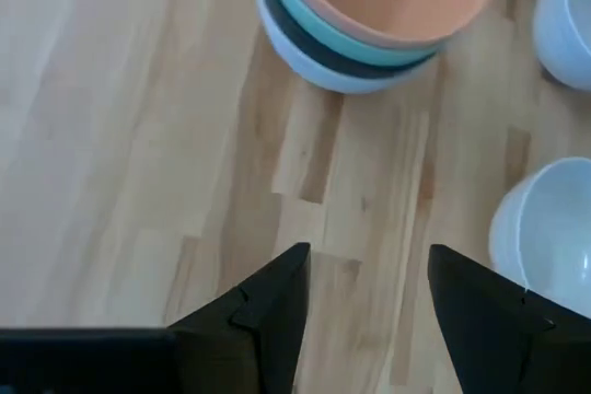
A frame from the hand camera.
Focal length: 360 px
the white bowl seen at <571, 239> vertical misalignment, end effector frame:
Down 4.0 inches
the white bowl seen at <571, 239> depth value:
13.9 inches
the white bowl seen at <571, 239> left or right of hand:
Right
